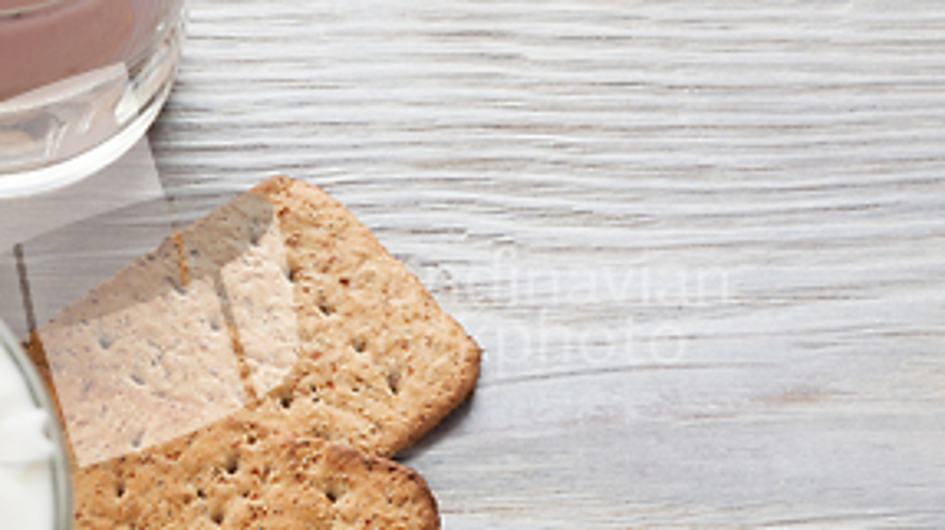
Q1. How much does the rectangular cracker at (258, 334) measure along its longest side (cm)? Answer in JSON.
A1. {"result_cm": 7.3}

